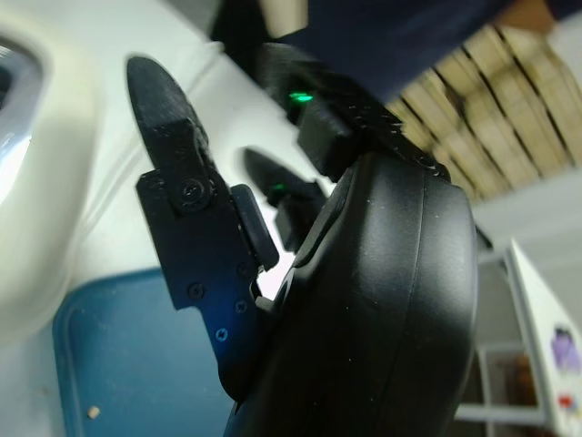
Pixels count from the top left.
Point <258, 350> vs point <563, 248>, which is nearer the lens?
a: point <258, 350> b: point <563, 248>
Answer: a: point <258, 350>
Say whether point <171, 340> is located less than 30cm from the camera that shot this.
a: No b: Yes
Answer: b: Yes
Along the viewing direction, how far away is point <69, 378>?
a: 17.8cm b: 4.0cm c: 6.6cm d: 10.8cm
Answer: a: 17.8cm
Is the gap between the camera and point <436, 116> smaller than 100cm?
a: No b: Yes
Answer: a: No
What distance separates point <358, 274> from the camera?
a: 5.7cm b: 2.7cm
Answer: a: 5.7cm
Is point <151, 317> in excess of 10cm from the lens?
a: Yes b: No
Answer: a: Yes
